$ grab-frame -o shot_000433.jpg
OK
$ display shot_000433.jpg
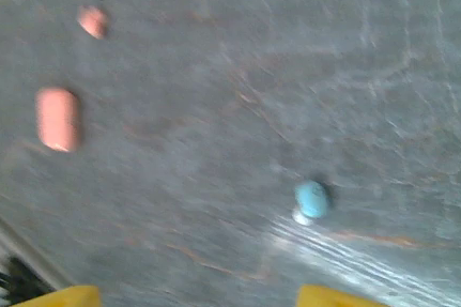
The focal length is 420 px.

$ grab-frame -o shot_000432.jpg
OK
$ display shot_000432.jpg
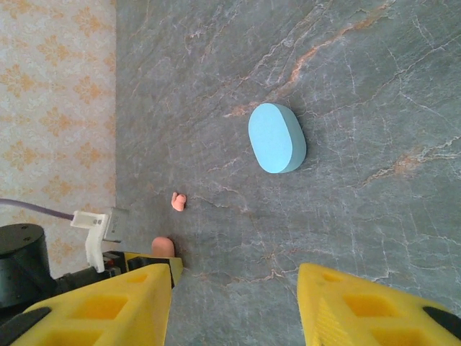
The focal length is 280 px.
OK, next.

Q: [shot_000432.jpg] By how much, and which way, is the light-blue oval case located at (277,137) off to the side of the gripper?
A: 3.4cm right.
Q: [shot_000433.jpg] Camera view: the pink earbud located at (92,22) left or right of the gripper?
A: Left.
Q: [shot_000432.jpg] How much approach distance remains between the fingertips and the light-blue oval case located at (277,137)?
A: 14.3cm.
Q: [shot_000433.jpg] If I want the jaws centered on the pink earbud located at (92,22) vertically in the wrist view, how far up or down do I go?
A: 1.2cm up.
